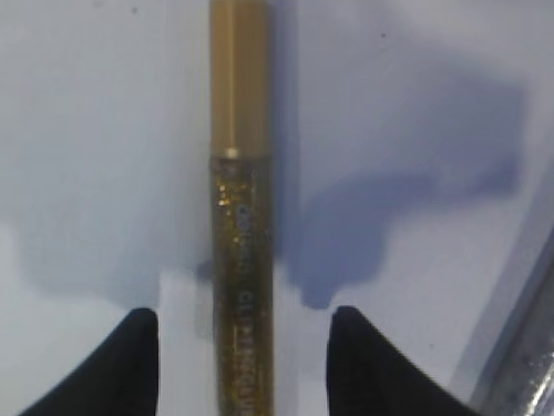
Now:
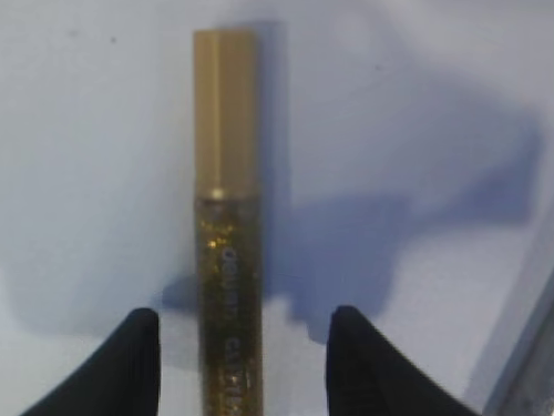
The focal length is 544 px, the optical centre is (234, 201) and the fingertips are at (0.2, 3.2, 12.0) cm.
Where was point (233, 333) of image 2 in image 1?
[246, 287]
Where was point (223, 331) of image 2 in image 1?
[237, 285]
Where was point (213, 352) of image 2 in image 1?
[227, 305]
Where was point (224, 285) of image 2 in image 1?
[238, 241]
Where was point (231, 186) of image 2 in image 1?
[244, 146]
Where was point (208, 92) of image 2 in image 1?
[224, 56]
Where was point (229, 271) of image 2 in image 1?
[243, 227]
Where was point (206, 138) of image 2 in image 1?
[221, 100]
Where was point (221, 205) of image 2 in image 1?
[235, 164]
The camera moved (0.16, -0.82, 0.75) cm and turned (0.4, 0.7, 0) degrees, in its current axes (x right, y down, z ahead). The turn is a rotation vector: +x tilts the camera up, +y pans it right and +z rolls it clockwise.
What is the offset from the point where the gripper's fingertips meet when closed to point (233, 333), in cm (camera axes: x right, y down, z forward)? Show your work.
Same point in image 1: (246, 287)
Lens distortion: small
With the camera's turn undone = (246, 287) rotated by (-0.4, -0.7, 0) degrees = (239, 291)
Shift in y = 291 - 333 = -42 px
Pixels from centre = 291 - 201 = 90 px
Depth = (focal length * move down - pixels from centre * move ahead) / shift = (544 * (-0.82) - 90 * 0.75) / (-42) = (-446.08 - 67.5) / (-42) = -513.58 / (-42) = 12.2 cm
Right of the camera = (x - centre x) * depth / focal length = (233 - 234) * 12.2 / 544 = 0.0 cm
Down from the camera = (y - centre y) * depth / focal length = (333 - 201) * 12.2 / 544 = 3.0 cm
Offset = (right, down, depth) - fingertips = (0.0, 3.0, 12.2) - (0.2, 3.2, 12.0) = (-0.2, -0.2, 0.2) cm
Would the fingertips close on that exact spot? yes
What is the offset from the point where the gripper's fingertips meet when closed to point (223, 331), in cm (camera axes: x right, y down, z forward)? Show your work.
Same point in image 1: (237, 285)
Lens distortion: small
With the camera's turn undone = (237, 285) rotated by (-0.4, -0.7, 0) degrees = (230, 289)
Shift in y = 289 - 331 = -42 px
Pixels from centre = 289 - 201 = 88 px
Depth = (focal length * move down - pixels from centre * move ahead) / shift = (544 * (-0.82) - 88 * 0.75) / (-42) = (-446.08 - 66) / (-42) = -512.08 / (-42) = 12.2 cm
Right of the camera = (x - centre x) * depth / focal length = (223 - 234) * 12.2 / 544 = -0.2 cm
Down from the camera = (y - centre y) * depth / focal length = (331 - 201) * 12.2 / 544 = 2.9 cm
Offset = (right, down, depth) - fingertips = (-0.2, 2.9, 12.2) - (0.2, 3.2, 12.0) = (-0.4, -0.3, 0.2) cm
Would the fingertips close on that exact spot? yes
